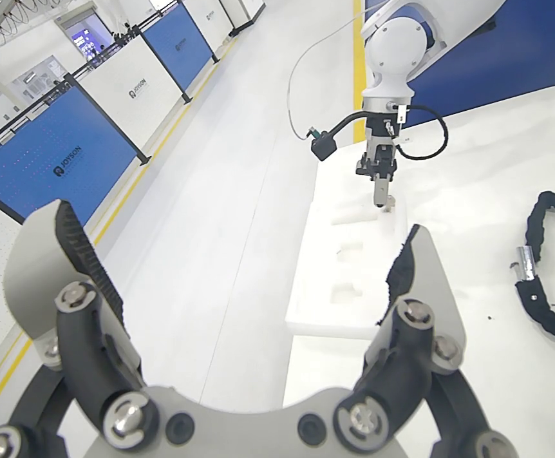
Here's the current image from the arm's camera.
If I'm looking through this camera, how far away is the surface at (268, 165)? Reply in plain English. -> Around 219 centimeters.
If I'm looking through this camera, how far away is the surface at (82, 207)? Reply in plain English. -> Around 276 centimeters.
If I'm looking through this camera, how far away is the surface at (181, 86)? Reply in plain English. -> Around 431 centimeters.
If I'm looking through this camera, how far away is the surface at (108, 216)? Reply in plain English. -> Around 299 centimeters.
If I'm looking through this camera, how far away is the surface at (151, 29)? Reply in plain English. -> Around 385 centimeters.
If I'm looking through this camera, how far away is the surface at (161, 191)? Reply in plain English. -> Around 279 centimeters.
